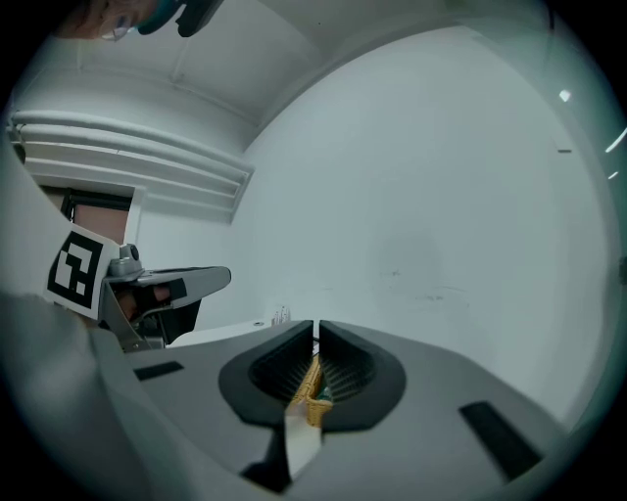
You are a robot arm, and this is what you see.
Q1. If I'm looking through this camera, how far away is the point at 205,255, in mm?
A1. That's 1204 millimetres.

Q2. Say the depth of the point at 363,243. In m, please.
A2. I'd estimate 0.523 metres.

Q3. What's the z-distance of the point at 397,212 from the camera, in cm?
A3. About 45.2 centimetres from the camera.

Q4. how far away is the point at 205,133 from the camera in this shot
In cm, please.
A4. 112.8 centimetres.

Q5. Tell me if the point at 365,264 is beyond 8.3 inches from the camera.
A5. yes

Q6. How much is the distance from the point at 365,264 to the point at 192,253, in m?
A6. Around 1.433 metres, point to point.

